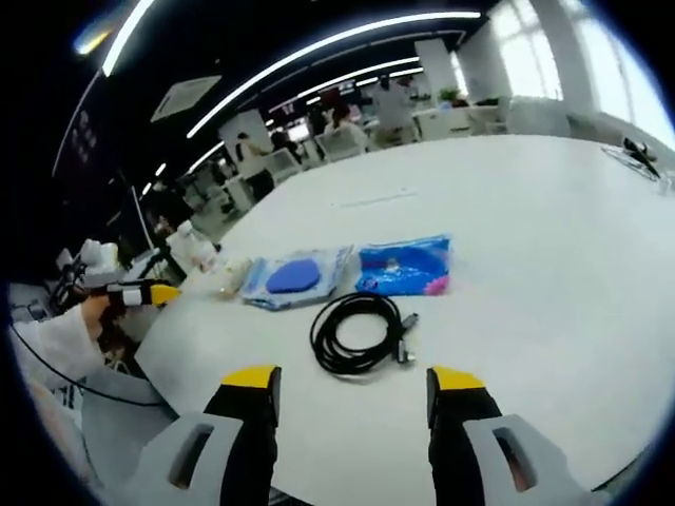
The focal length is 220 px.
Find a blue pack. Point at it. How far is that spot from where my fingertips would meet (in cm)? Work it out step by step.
Where the fingertips would meet: at (367, 354), depth ≈ 12.8 cm
Blue pack: at (408, 268), depth ≈ 29.6 cm
Forward = object depth − fingertip depth = 29.6 − 12.8 = 16.8 cm
Right of the fingertips ≈ 7.0 cm
Down from the fingertips ≈ -4.9 cm
Distance = √(forward² + right² + down²) = √(16.8² + 7.0² + (-4.9)²) = 18.8 cm
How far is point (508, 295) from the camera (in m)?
0.211
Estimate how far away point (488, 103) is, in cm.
210.4
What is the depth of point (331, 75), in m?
3.748
